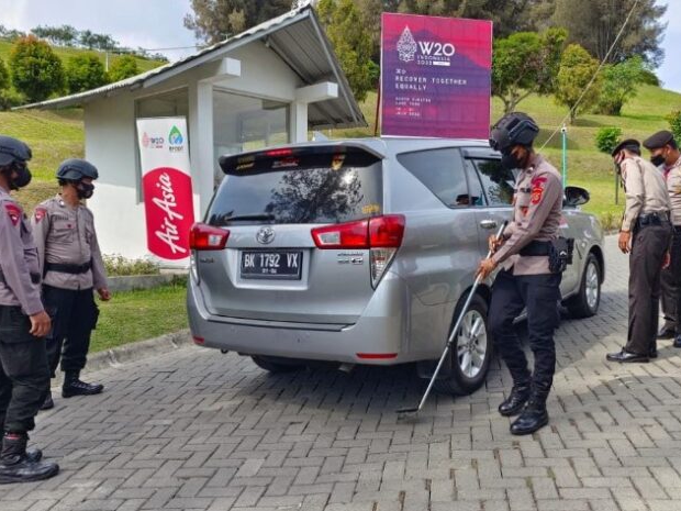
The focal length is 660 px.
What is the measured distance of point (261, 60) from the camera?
37.5 ft

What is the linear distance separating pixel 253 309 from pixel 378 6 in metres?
61.8

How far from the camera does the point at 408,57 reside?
43.3 feet

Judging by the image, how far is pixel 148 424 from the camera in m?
4.59

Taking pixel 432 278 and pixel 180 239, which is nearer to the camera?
pixel 432 278

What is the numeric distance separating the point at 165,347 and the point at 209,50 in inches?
191

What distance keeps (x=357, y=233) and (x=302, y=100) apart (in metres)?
8.86

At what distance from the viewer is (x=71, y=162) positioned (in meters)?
4.88

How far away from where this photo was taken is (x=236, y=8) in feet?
189

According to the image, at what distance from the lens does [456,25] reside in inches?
528

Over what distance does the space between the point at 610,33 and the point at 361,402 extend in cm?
7511

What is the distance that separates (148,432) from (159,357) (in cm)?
215

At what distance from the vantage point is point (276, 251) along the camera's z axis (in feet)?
14.1

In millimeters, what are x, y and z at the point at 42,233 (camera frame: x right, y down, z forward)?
(-2191, -161, 4818)

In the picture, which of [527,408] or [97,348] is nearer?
[527,408]

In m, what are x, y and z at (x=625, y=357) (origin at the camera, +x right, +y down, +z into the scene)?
(2.41, 0.86, 5.58)

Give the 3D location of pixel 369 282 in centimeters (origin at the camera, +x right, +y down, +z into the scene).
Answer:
(18, 17, 402)

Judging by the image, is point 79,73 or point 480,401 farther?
point 79,73

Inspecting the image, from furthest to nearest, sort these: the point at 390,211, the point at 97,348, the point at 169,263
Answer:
the point at 169,263 → the point at 97,348 → the point at 390,211

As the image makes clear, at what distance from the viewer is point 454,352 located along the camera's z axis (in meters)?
4.59

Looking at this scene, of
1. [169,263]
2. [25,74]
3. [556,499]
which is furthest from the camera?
[25,74]

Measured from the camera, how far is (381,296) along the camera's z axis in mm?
3994

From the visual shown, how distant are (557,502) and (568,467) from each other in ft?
1.43
